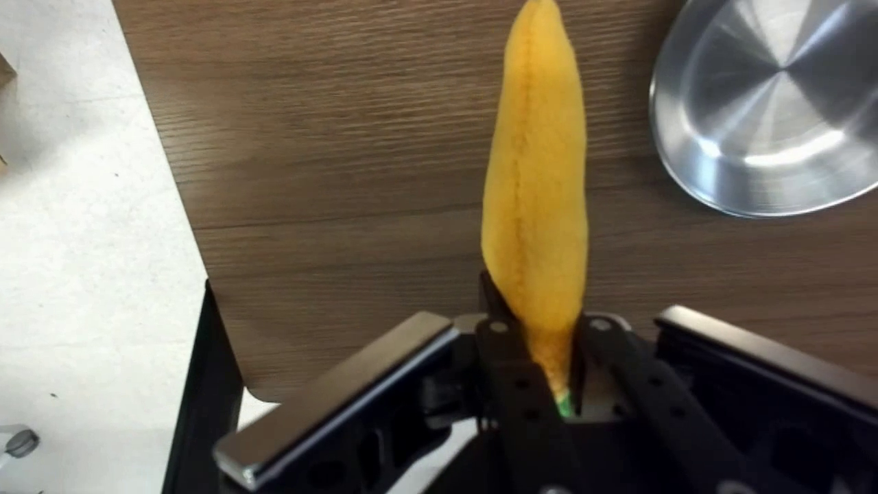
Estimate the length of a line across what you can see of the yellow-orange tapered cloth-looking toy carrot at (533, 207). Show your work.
True size ≈ 2.8 cm
Edge pixels: (483, 206), (586, 209)
Size in pixels = √((586 - 483)² + (209 - 206)²) = 103 px
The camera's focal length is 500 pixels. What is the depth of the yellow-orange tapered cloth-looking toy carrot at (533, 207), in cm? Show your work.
Distance from the camera = focal length × true size / size in pixels = 500 × 2.8 / 103 = 13.6 cm
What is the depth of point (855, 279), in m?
0.29
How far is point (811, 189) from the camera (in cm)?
25.3
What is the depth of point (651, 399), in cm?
9.2
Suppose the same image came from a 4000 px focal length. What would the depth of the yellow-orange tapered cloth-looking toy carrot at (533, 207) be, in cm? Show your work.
Distance from the camera = focal length × true size / size in pixels = 4000 × 2.8 / 103 = 108.7 cm
